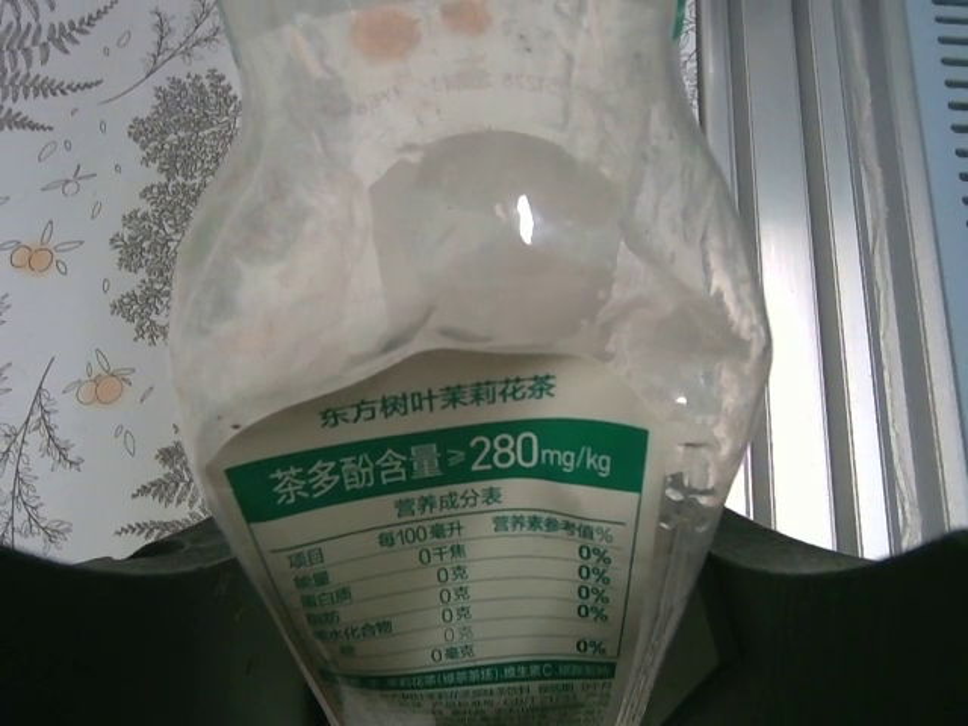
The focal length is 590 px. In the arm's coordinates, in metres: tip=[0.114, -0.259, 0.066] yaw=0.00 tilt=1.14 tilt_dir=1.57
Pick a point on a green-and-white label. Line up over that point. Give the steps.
Green-and-white label: pixel (448, 515)
Spot straight below the gripper: (485, 464)
Error right in the image ≈ -0.003 m
Error up in the image ≈ -0.020 m
Image right, in the arm's axes = (cos(yaw), sin(yaw)) = (cos(0.00), sin(0.00)) = (1.000, 0.000)
Image up, in the arm's axes = (-sin(yaw), cos(yaw)) = (0.000, 1.000)
Move = error right × image right + error up × image up = -0.003 × (1.000, 0.000) + (-0.020) × (0.000, 1.000) = (-0.003, -0.020) m
New position = tip + move = (0.114, -0.259) + (-0.003, -0.020) = (0.111, -0.279) m
Distance to move = √((-0.003)² + (-0.020)²) = 0.02022 m
Already lined up (within 0.02 m)? 0.02022 ≥ 0.02, so no
